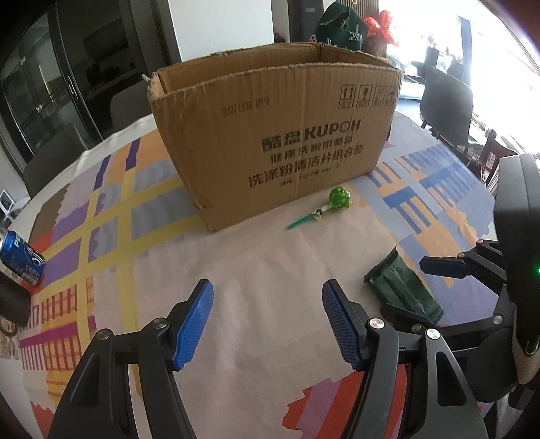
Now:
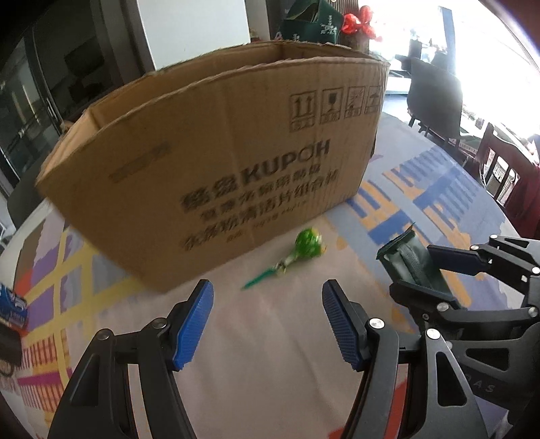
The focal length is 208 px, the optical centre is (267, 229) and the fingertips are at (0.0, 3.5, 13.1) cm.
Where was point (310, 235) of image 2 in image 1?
[341, 190]
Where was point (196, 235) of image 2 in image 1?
[261, 174]
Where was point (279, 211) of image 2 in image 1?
[320, 169]
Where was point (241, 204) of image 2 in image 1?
[298, 154]
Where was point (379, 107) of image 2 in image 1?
[395, 102]
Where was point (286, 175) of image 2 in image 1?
[330, 140]
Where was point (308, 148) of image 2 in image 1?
[347, 122]
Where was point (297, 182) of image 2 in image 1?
[336, 147]
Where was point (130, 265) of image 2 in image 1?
[202, 193]
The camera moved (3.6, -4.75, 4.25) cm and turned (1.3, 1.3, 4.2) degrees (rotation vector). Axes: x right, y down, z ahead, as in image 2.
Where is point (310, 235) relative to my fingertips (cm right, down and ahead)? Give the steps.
In image 1: (341, 190)
Lens distortion: too large to triangulate
Depth ≈ 16.9 cm
Right of the camera = (x - centre x) * depth / focal length = (310 - 267) * 16.9 / 208 = 3.5 cm
Down from the camera = (y - centre y) * depth / focal length = (235 - 229) * 16.9 / 208 = 0.5 cm
Offset = (right, down, depth) - fingertips = (3.5, 0.5, 16.9) - (0.0, 3.5, 13.1) = (3.5, -3.0, 3.8) cm
Between the fingers? no
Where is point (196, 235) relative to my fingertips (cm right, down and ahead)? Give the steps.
In image 1: (261, 174)
Lens distortion: small
Corrected for the turn = (261, 174) rotated by (-1.3, -1.3, -4.2) degrees = (253, 180)
Parallax in x = 253 - 196 = 57 px
Pixels from centre = 253 - 267 = -14 px
Depth = (focal length * move right - pixels from centre * move ahead) / parallax = (208 * 3.6 - (-14) * 4.25) / 57 = (748.8 - (-59.5)) / 57 = 808.3 / 57 = 14.2 cm
Right of the camera ≈ -5.1 cm
Down from the camera ≈ 0.4 cm
Offset = (right, down, depth) - fingertips = (-5.1, 0.4, 14.2) - (0.0, 3.5, 13.1) = (-5.1, -3.1, 1.1) cm
Between the fingers? no
